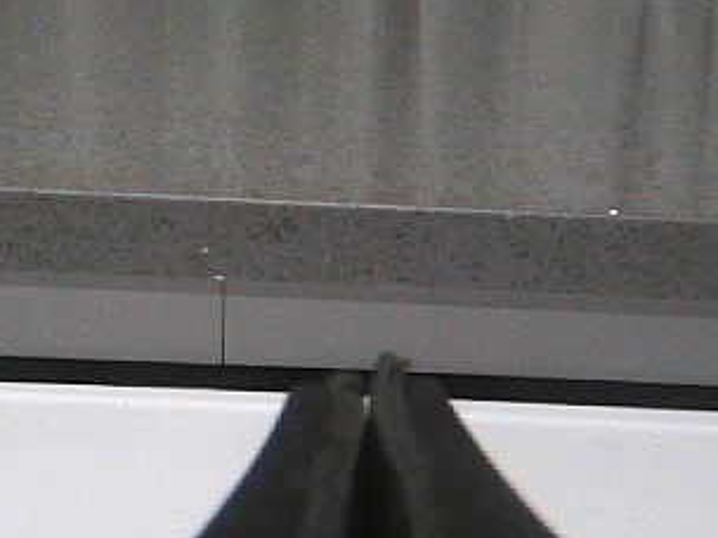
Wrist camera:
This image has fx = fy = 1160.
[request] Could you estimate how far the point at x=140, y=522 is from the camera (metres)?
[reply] 0.458 m
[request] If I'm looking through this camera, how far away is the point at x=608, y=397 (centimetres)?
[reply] 56.6 cm
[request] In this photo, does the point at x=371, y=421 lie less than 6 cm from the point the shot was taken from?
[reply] Nope
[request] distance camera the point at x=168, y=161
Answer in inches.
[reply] 22.2 in
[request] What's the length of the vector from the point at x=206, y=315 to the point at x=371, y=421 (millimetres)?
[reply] 441 mm
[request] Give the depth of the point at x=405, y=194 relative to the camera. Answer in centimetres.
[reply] 53.4 cm
